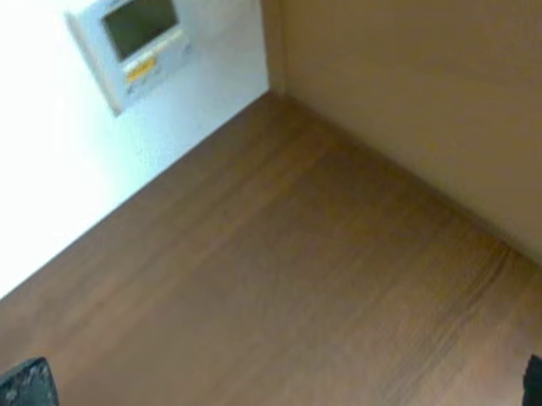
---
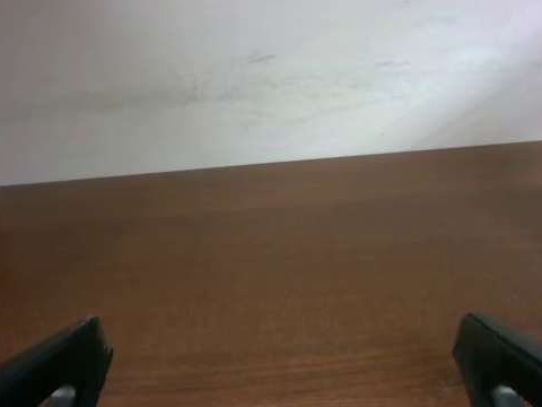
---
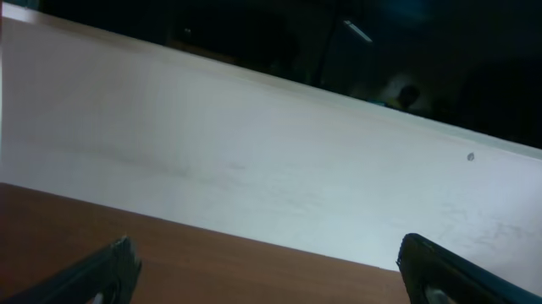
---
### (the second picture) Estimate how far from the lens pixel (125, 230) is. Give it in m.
Looks like 0.49 m.

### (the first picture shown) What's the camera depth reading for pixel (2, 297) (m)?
Depth: 0.56 m.

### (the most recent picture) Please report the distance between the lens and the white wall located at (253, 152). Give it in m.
0.63 m, roughly.

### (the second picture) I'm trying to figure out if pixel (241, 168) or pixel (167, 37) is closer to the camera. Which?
Going with pixel (167, 37).

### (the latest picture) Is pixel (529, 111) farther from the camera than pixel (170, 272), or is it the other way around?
Pixel (529, 111) is the more distant one.

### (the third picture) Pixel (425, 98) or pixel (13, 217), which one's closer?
Pixel (13, 217) is in front.

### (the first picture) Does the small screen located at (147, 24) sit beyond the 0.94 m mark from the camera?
No.

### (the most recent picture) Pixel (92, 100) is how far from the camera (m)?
0.60 m.

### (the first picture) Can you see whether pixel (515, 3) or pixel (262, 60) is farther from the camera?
Pixel (262, 60) is farther.

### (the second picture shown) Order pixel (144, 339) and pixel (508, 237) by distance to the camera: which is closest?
Pixel (144, 339) is nearer.

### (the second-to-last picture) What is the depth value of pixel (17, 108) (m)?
Close to 0.61 m.

